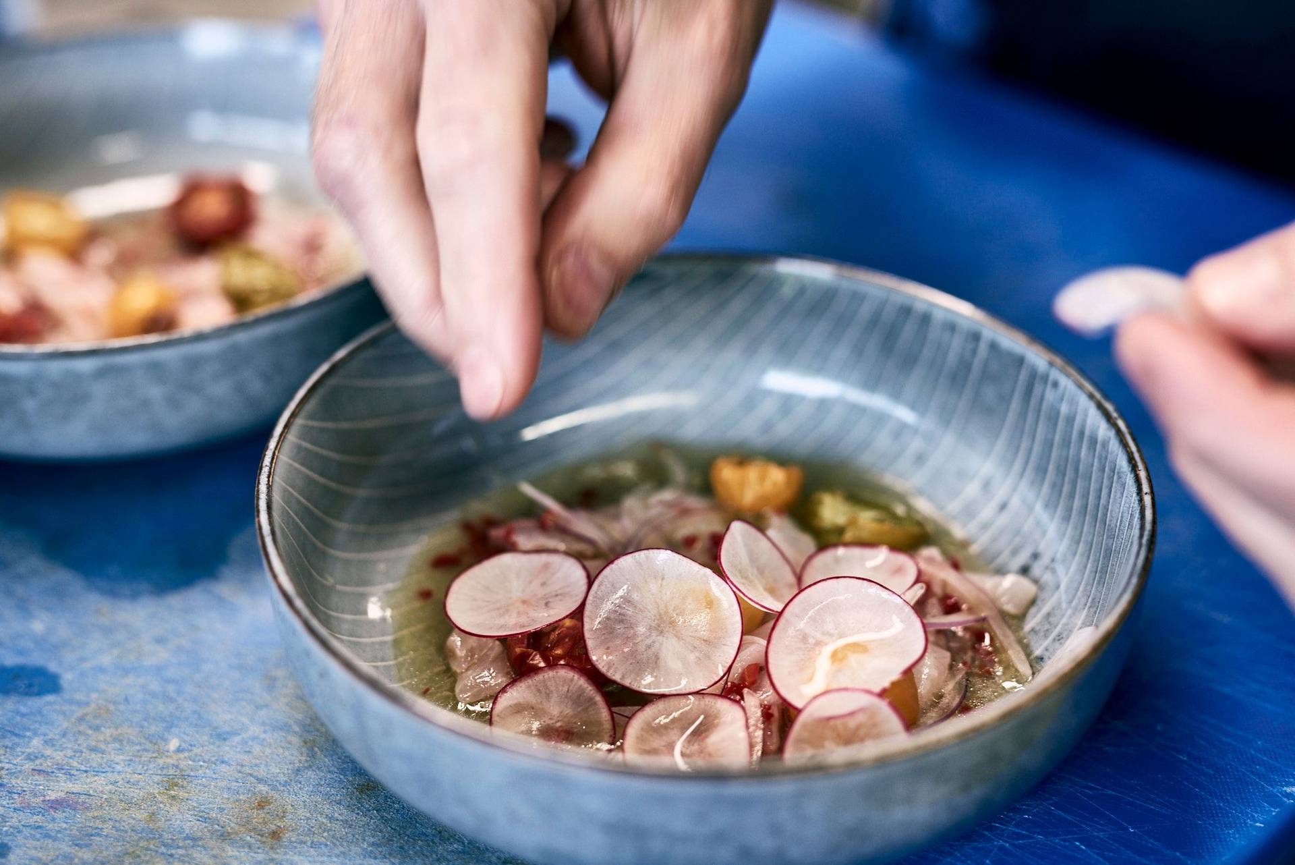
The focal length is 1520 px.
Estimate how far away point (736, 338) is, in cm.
40.4
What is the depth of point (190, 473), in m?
0.38
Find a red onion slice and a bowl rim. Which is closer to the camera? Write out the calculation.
Red onion slice: pixel (979, 608), depth ≈ 32.0 cm
Bowl rim: pixel (767, 769), depth ≈ 24.0 cm
Compare the depths: 24.0 < 32.0
Answer: bowl rim
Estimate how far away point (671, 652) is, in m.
0.30
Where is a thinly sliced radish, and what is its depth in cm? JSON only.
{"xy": [842, 640], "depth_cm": 29.4}
